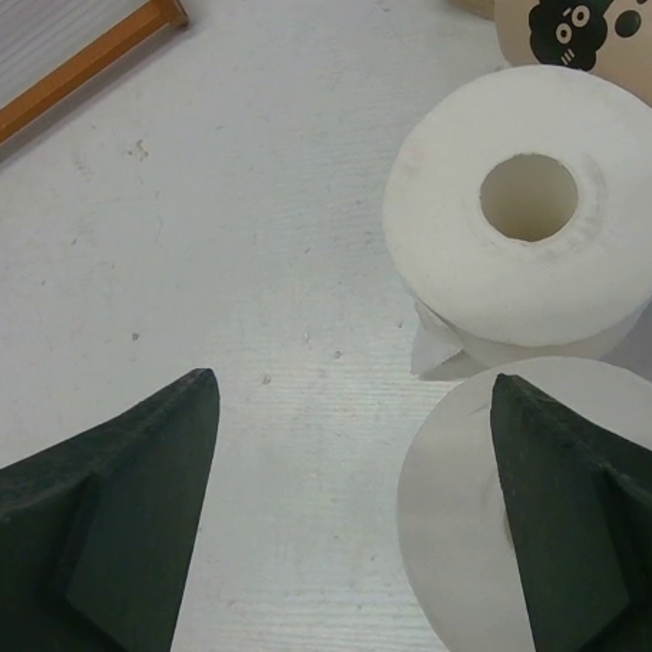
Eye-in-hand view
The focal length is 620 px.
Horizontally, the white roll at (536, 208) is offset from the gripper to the right.
